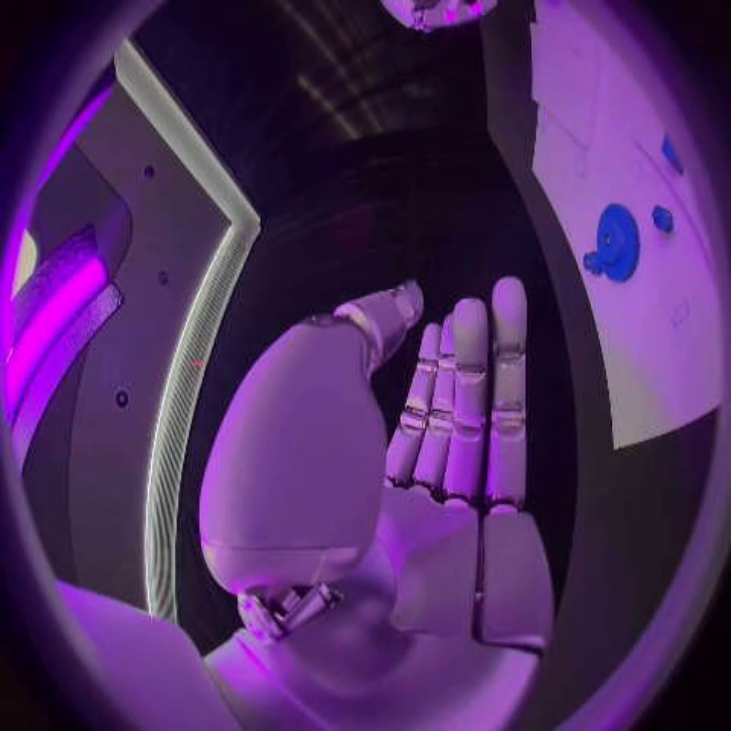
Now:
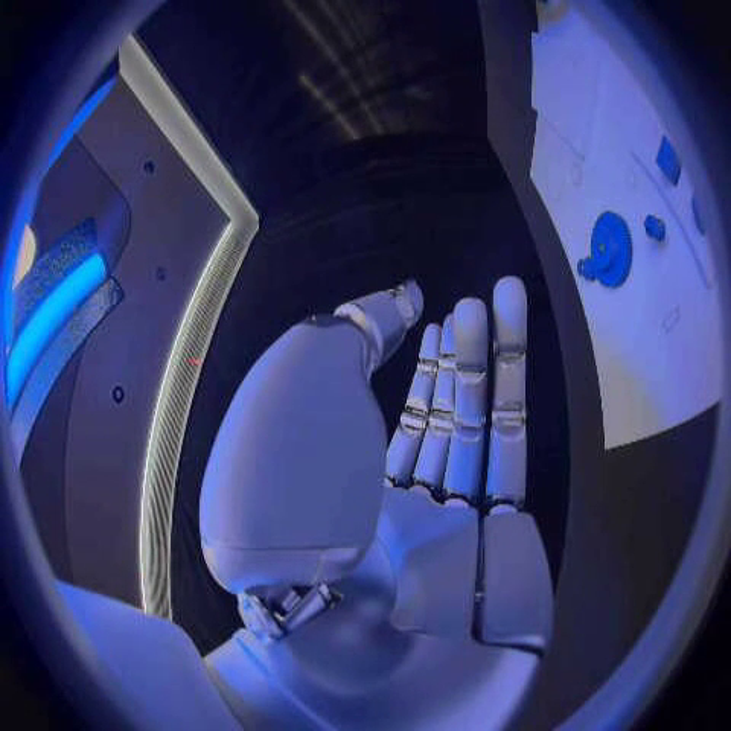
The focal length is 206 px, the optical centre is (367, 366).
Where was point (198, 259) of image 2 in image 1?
[200, 262]
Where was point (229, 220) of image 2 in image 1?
[230, 222]
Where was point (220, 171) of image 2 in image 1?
[220, 174]
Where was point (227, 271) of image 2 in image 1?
[229, 274]
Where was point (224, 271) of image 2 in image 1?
[226, 274]
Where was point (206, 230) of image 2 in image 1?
[207, 233]
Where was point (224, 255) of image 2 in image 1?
[226, 257]
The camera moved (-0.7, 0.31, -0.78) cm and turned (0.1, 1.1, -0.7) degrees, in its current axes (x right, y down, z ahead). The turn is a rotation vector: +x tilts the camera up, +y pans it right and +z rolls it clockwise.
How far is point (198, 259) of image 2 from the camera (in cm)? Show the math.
In image 1: (200, 262)
Lens distortion: too large to triangulate
Depth ≈ 118.5 cm
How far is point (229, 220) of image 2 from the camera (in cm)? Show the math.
In image 1: (230, 222)
Lens distortion: too large to triangulate
Depth ≈ 136.6 cm
